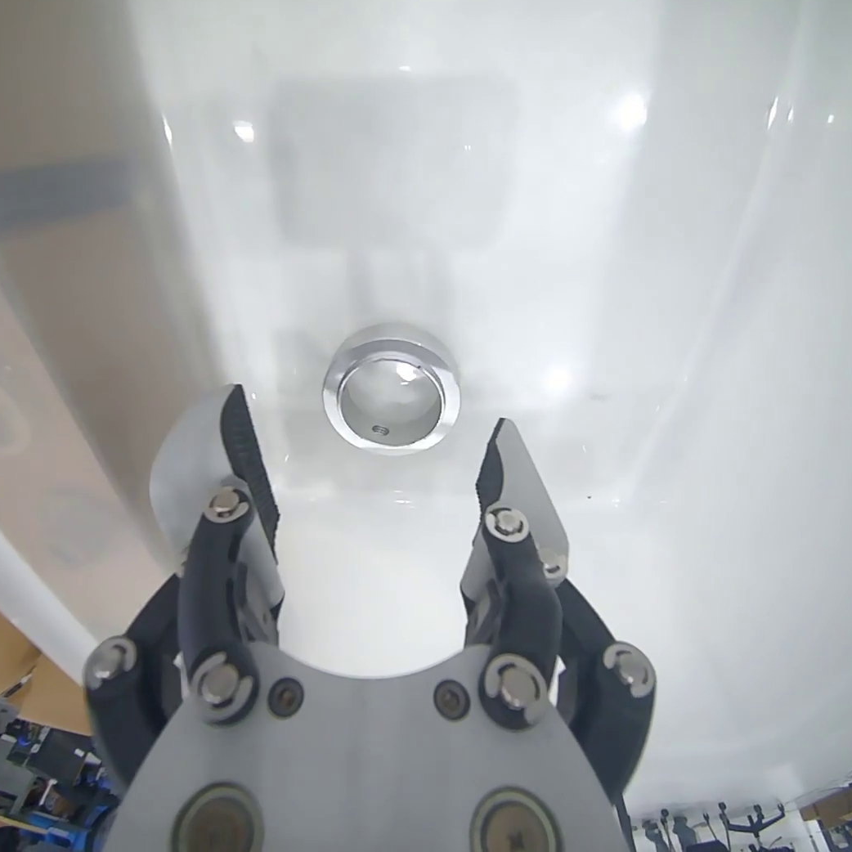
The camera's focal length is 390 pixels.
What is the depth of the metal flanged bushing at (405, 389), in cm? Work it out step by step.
True size ≈ 4.6 cm
Endpoints: (323, 389), (459, 389)
Apparent size = 459 - 323 = 136 px
Depth = focal length × true size / apparent size = 390 × 4.6 / 136 = 13.2 cm
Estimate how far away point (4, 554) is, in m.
0.075
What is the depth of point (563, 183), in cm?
10.7
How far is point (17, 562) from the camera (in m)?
0.078
